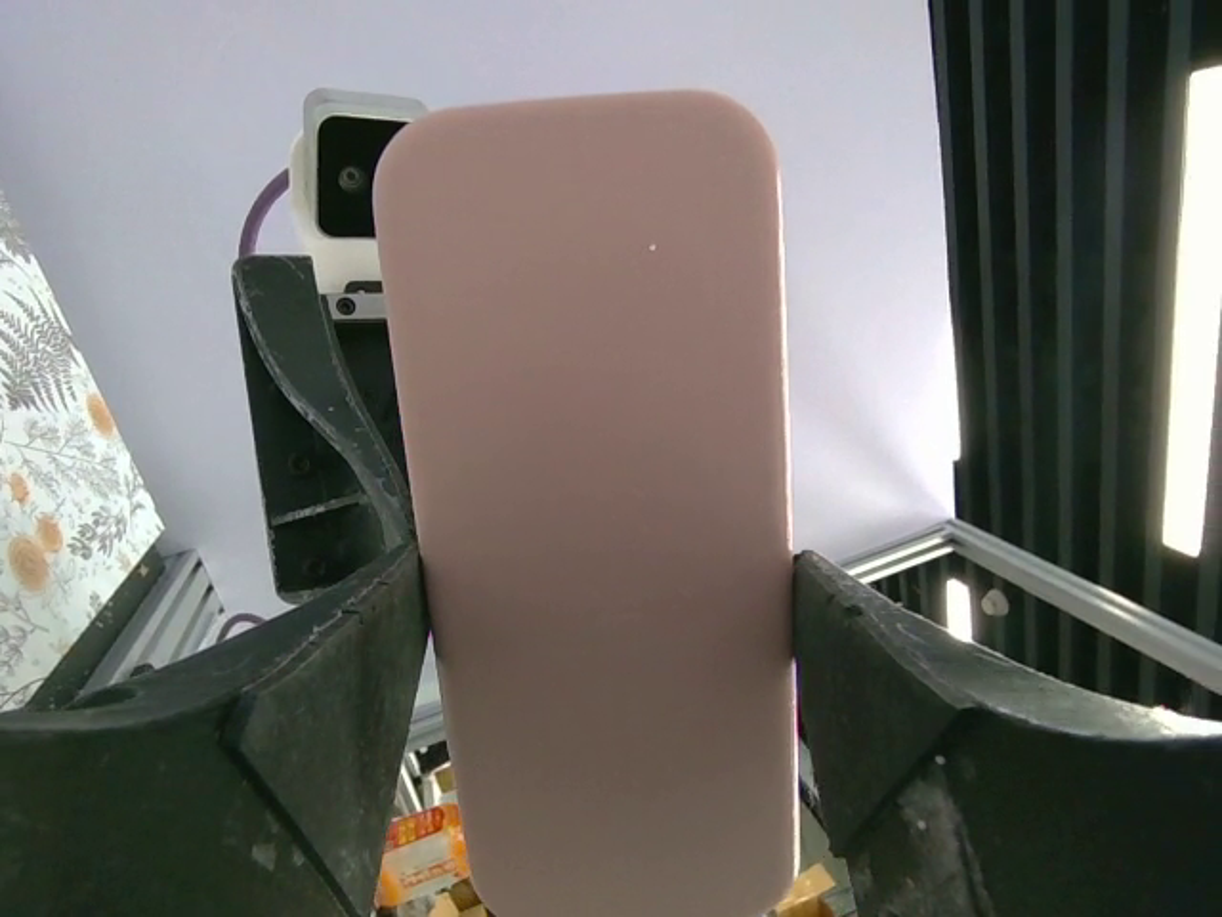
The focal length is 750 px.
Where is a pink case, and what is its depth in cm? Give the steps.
Position in the image: (579, 249)
Opposite edges: (419, 522), (787, 499)
Size in the image = sqrt((787 - 419)^2 + (522 - 499)^2) = 369 px
True size: about 6.5 cm
Depth = focal length * true size / size in the image = 750 * 6.5 / 369 = 13.2 cm
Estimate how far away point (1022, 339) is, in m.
2.228
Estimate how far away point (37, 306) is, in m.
0.615
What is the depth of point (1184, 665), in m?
0.734
